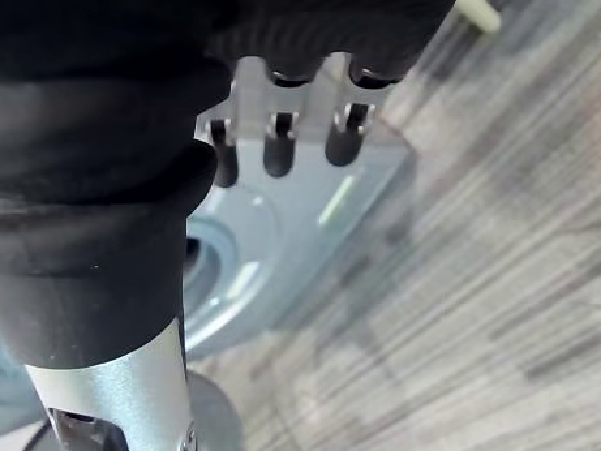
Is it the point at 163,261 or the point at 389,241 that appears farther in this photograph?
the point at 389,241

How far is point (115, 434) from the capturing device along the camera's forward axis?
0.502 ft

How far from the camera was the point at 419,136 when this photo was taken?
691 millimetres

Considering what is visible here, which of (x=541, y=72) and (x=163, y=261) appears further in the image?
(x=541, y=72)

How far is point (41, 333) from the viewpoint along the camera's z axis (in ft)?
0.265

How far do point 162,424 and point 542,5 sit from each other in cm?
65.1

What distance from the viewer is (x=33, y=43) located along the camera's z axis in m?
0.042

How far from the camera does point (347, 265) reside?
84.6cm

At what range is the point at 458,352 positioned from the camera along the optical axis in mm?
722

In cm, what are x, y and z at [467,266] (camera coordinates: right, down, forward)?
(27.4, 6.7, 68.4)

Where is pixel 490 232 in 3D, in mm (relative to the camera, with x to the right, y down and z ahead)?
(296, 10, 649)

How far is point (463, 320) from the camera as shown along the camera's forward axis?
704 mm

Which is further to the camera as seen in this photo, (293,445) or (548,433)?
(293,445)

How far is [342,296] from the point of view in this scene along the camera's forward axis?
86.7 cm

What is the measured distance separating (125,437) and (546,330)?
644 millimetres

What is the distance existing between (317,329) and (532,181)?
1.771 feet

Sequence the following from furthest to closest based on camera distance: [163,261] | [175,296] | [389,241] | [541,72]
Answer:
1. [389,241]
2. [541,72]
3. [175,296]
4. [163,261]

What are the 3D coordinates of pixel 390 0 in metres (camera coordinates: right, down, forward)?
(0.016, -0.040, 0.070)

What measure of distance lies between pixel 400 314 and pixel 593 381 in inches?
11.51

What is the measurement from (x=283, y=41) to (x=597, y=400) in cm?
72.7

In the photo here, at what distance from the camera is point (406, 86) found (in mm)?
687

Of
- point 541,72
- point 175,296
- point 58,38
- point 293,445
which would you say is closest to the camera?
point 58,38

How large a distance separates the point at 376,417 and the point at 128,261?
0.897 m
